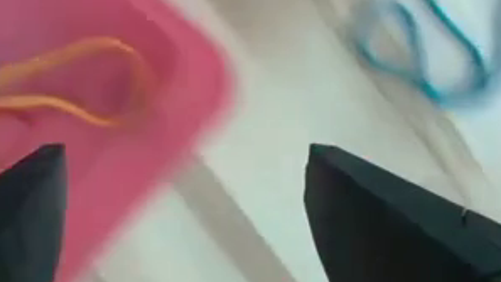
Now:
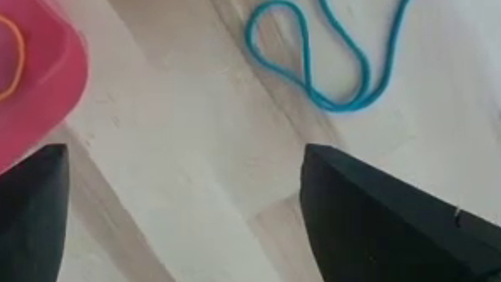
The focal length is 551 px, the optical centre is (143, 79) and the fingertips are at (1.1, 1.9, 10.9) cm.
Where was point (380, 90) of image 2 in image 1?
[496, 80]
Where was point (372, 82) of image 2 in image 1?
[487, 72]
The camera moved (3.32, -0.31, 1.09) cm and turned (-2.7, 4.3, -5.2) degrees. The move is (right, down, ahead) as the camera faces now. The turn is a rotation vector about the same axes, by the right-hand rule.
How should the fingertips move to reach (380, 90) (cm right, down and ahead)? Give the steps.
In image 1: (496, 80)
Lens distortion: small
Without the rotation = (496, 80) rotated by (2.7, -4.3, 5.2) degrees = (440, 83)
Parallax in x = 440 - 380 = 60 px
Pixels from centre = 440 - 143 = 297 px
Depth = (focal length * move right - pixels from centre * move ahead) / parallax = (551 * 3.32 - 297 * 1.09) / 60 = (1829.32 - 323.73) / 60 = 1505.59 / 60 = 25.1 cm
Right of the camera = (x - centre x) * depth / focal length = (380 - 143) * 25.1 / 551 = 10.8 cm
Down from the camera = (y - centre y) * depth / focal length = (90 - 79) * 25.1 / 551 = 0.5 cm
From the fingertips = (right, down, depth) - fingertips = (10.8, 0.5, 25.1) - (1.1, 1.9, 10.9) = (9.7, -1.4, 14.2) cm
Between the fingers? no
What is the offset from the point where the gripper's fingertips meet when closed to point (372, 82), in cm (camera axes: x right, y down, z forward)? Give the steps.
In image 1: (487, 72)
Lens distortion: small
Without the rotation = (487, 72) rotated by (2.7, -4.3, 5.2) degrees = (433, 75)
Parallax in x = 433 - 372 = 61 px
Pixels from centre = 433 - 143 = 290 px
Depth = (focal length * move right - pixels from centre * move ahead) / parallax = (551 * 3.32 - 290 * 1.09) / 61 = (1829.32 - 316.1) / 61 = 1513.22 / 61 = 24.8 cm
Right of the camera = (x - centre x) * depth / focal length = (372 - 143) * 24.8 / 551 = 10.3 cm
Down from the camera = (y - centre y) * depth / focal length = (82 - 79) * 24.8 / 551 = 0.1 cm
From the fingertips = (right, down, depth) - fingertips = (10.3, 0.1, 24.8) - (1.1, 1.9, 10.9) = (9.2, -1.8, 13.9) cm
Between the fingers? no
